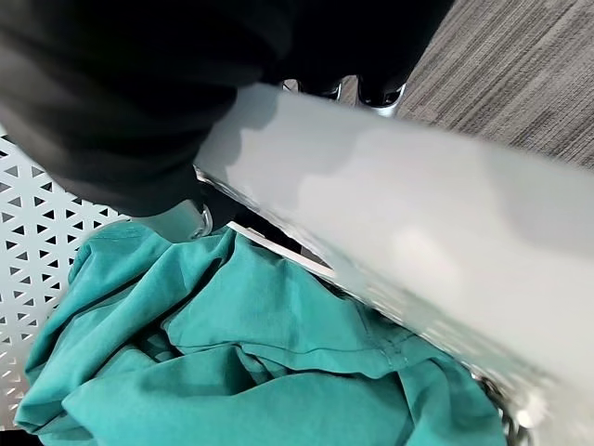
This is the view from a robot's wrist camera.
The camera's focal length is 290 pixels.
Depth of point [66, 177] from the viewer?
A) 14 cm
B) 27 cm
C) 7 cm
Answer: C
What's the camera's distance to point [175, 405]?
A) 5 cm
B) 11 cm
C) 3 cm
D) 7 cm
Answer: B
Checking: how far is point [29, 236] from my camera right now?
A) 63 cm
B) 19 cm
C) 115 cm
D) 35 cm
Answer: B
How far back from point [303, 105] is point [290, 386] along the optical axis?
A) 4 cm
B) 1 cm
C) 3 cm
D) 2 cm
Answer: A
Point [438, 386] — depth?
A) 10 cm
B) 15 cm
Answer: A
What's the depth of point [28, 313] in this frame?
A) 19 cm
B) 30 cm
Answer: A
Please give distance of point [438, 386] from point [66, 177].
A) 6 cm
B) 13 cm
Answer: B
